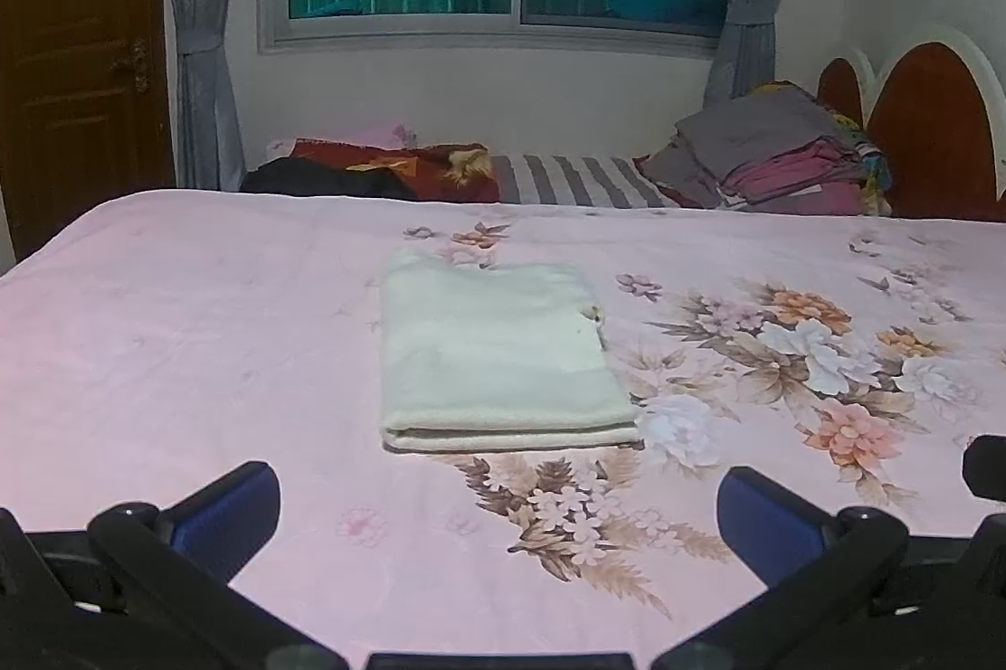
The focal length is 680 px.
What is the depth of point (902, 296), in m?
0.704
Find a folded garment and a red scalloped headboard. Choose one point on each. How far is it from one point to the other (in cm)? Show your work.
Folded garment: pixel (500, 362), depth ≈ 46.6 cm
Red scalloped headboard: pixel (934, 131), depth ≈ 152.5 cm
Difference in the image plane ≈ 128.9 cm
Depth difference = 152.5 − 46.6 = 105.9 cm
Total distance = √(difference in the image plane² + depth difference²) = √(128.9² + 105.9²) = 166.8 cm
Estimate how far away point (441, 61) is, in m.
2.098
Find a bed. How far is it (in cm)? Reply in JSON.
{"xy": [156, 348], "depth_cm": 51.4}
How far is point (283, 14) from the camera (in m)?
2.002
